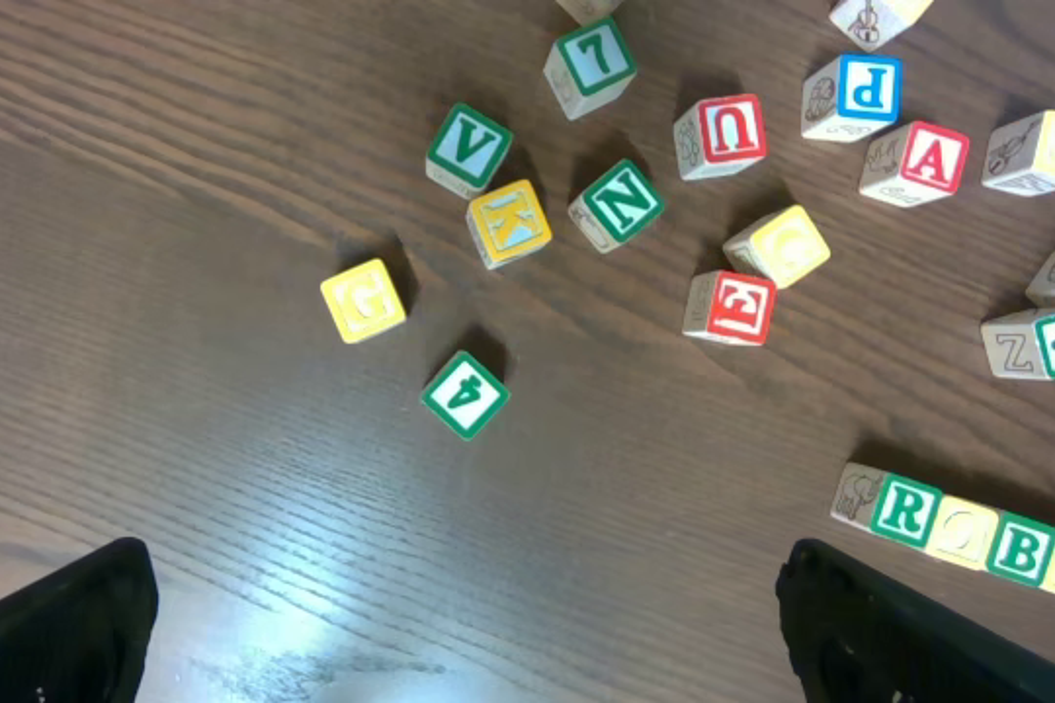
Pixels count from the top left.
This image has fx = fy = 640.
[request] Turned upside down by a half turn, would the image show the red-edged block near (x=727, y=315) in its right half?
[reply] no
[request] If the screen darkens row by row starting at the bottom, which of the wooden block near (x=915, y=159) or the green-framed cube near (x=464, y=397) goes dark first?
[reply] the green-framed cube
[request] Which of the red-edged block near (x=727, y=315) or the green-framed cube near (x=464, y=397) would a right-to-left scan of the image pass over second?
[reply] the green-framed cube
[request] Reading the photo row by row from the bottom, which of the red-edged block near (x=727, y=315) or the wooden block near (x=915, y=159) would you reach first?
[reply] the red-edged block
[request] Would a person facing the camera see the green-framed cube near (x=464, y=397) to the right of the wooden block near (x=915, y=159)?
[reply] yes
